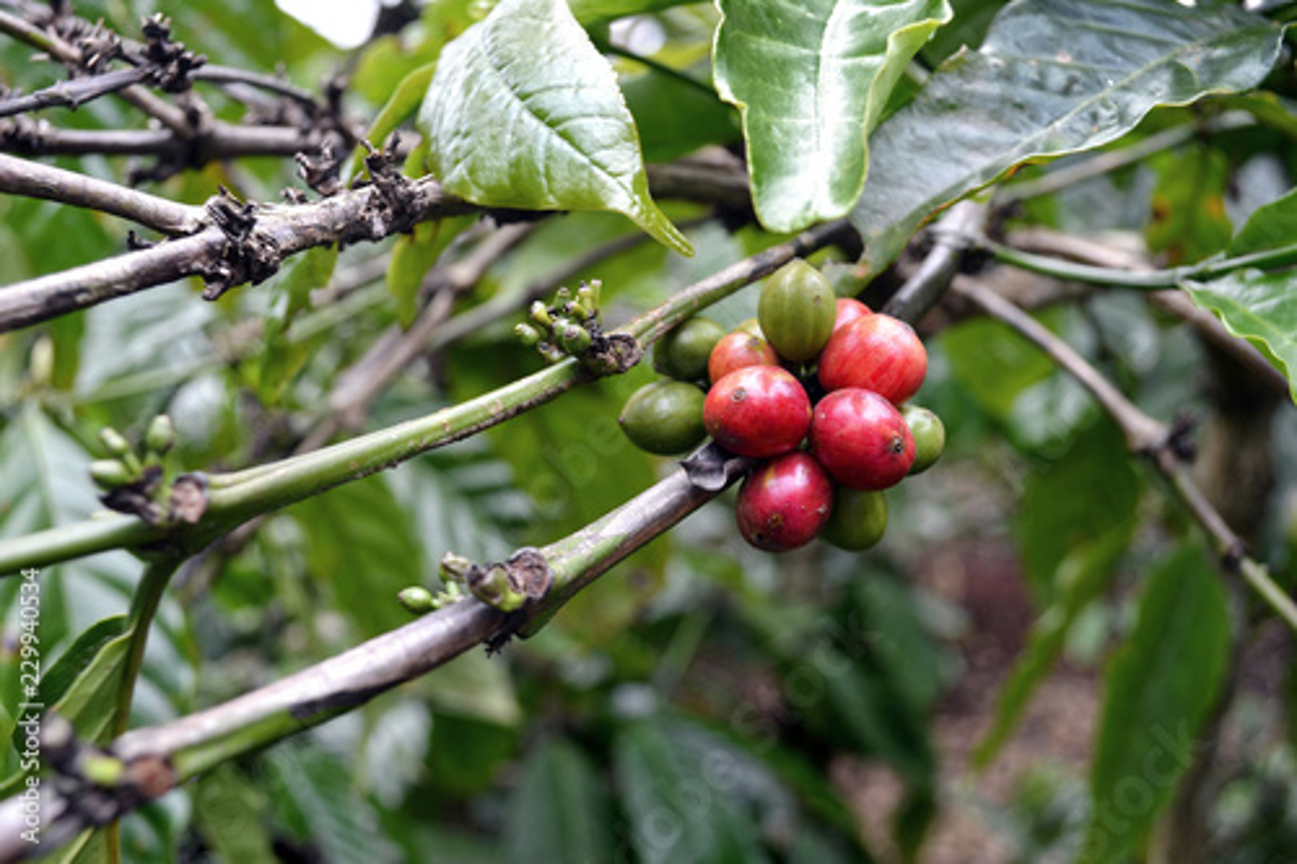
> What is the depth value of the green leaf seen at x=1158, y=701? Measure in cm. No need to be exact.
37 cm
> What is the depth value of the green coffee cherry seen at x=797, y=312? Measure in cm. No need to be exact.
19 cm
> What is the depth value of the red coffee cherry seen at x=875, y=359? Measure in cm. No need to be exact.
19 cm
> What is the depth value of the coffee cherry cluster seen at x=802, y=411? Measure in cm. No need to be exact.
19 cm
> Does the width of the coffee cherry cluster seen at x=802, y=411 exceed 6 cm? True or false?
False
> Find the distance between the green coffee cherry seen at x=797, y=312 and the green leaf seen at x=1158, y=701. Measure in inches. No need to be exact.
9 in
